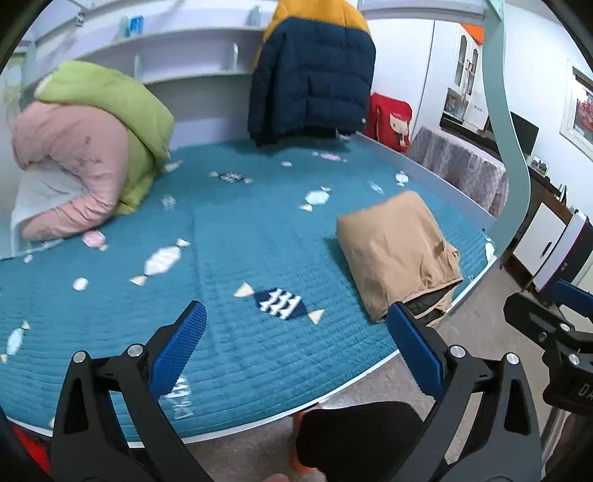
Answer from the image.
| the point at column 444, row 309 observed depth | 37.3 cm |
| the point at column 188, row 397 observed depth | 25.3 cm |
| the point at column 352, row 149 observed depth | 119.5 cm |
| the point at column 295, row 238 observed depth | 56.6 cm |
